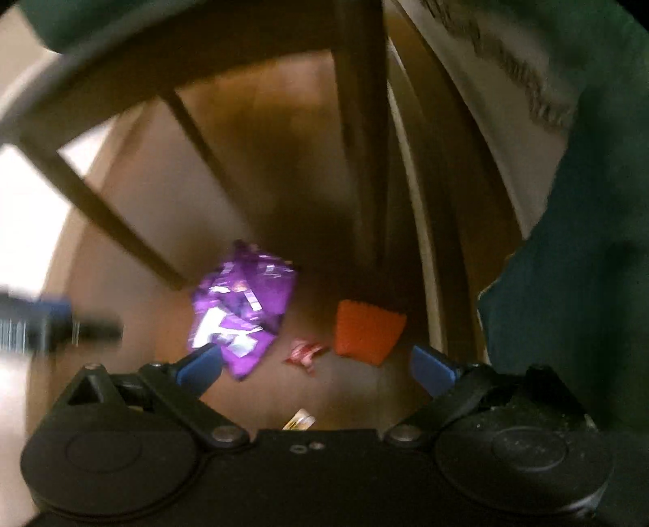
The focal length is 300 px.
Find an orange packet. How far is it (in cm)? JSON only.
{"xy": [367, 337], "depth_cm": 44.8}
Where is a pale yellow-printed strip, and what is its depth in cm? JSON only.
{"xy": [299, 422], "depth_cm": 42.8}
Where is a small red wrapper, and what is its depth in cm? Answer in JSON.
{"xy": [303, 353], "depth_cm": 46.0}
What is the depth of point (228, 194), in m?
0.624
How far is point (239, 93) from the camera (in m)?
0.798
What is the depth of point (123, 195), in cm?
71.2
